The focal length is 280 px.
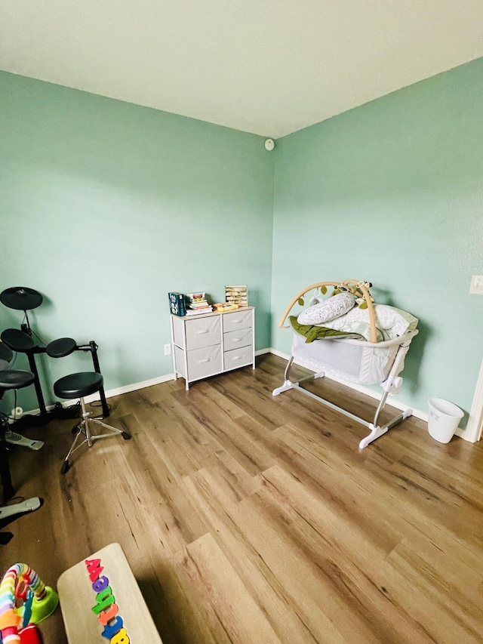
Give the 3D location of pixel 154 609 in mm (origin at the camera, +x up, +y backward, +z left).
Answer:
(-1131, -1100, 343)

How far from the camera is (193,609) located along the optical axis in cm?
110

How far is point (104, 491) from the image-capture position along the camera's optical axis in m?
1.63

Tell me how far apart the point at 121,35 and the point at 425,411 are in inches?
130

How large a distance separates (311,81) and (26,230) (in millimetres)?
2373

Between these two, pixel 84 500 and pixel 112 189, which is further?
pixel 112 189

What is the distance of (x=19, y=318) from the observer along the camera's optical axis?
2.14m

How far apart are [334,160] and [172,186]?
5.13 ft

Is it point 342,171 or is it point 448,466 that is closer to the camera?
point 448,466

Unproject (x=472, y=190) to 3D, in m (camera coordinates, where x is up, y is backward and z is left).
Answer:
(0.89, -1.90, -1.56)

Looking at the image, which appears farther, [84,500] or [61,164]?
[61,164]

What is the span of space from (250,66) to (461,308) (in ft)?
7.30

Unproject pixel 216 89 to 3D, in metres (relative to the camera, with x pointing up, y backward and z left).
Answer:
(1.78, -2.13, 0.19)

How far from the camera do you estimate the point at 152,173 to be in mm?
2500

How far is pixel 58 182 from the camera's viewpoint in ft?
7.02

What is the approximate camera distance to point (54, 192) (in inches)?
84.2

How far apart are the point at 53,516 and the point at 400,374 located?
8.57 ft

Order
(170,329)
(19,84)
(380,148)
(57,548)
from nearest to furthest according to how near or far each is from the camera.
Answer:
(57,548) < (19,84) < (380,148) < (170,329)

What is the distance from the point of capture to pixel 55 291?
7.38ft

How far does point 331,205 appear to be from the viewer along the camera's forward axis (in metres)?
2.77

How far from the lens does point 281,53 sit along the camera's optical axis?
1.74 meters

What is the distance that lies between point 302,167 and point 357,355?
2.14 metres

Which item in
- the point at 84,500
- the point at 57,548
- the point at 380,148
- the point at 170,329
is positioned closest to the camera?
the point at 57,548
